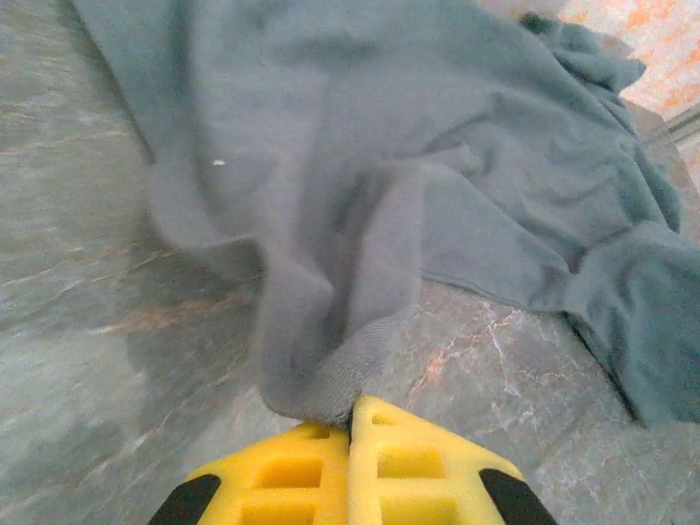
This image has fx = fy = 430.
Depth-wise, of pixel column 143, row 69 and pixel column 650, row 413, the nearer is pixel column 143, row 69.
distance from pixel column 165, row 283 to pixel column 475, row 271 is roughly 0.206 metres
The z-distance from the camera to pixel column 354, row 71 is 0.314 metres.
From the viewpoint of this photo, pixel column 187, row 282 is 0.207 metres away.
A straight line from pixel column 143, row 69 to pixel column 354, row 71 would be 0.147 metres long.
In this image, the depth of pixel column 475, row 271 is roughly 0.307 metres.
As for pixel column 498, row 207 and pixel column 165, row 283, the farther away is pixel column 498, row 207.
